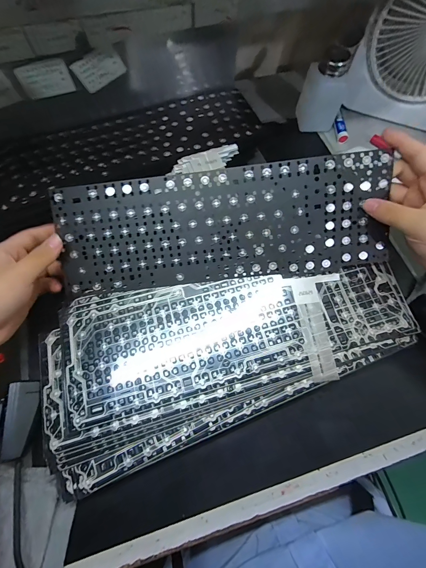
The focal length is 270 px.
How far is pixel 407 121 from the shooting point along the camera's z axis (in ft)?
1.498

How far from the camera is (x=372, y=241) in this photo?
0.307 m

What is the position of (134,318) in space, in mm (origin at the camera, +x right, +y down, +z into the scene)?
(-86, 38, 297)

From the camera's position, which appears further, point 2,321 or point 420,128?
point 420,128

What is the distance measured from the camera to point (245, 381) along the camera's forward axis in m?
0.276

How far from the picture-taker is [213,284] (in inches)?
12.23

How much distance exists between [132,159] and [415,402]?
456 mm

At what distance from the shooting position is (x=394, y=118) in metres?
0.460

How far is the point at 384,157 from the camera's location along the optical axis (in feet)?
0.922

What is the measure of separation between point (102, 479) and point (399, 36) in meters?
0.646

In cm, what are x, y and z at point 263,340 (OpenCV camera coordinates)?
(5.4, 6.0, 29.0)

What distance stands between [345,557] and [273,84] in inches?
27.00

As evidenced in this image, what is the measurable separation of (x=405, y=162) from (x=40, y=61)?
43.9 centimetres

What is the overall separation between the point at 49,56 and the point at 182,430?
45.5 centimetres

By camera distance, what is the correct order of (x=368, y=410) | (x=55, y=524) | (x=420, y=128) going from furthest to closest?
(x=420, y=128) > (x=368, y=410) > (x=55, y=524)

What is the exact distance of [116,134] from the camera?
0.400 meters

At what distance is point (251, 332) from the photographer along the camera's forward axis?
0.293 m

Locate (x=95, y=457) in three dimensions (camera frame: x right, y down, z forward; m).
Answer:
(-0.109, 0.161, 0.251)

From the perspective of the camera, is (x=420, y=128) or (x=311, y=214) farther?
(x=420, y=128)

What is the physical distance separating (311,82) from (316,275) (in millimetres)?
311

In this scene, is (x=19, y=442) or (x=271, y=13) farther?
(x=271, y=13)

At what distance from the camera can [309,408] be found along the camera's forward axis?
0.954ft

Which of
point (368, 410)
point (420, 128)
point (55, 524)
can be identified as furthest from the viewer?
point (420, 128)
